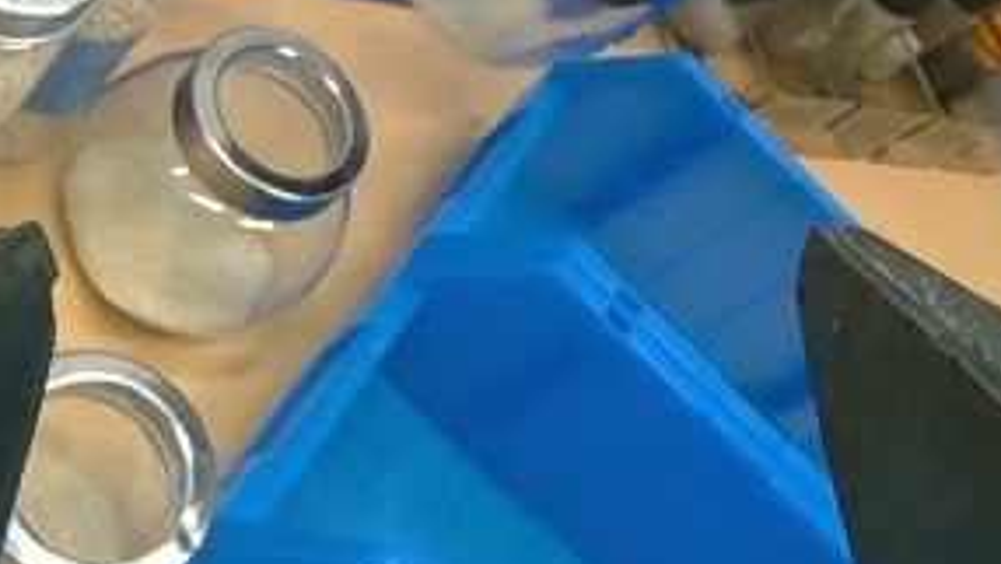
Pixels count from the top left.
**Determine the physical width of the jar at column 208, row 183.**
0.119 meters

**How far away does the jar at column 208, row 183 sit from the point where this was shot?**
0.451 meters

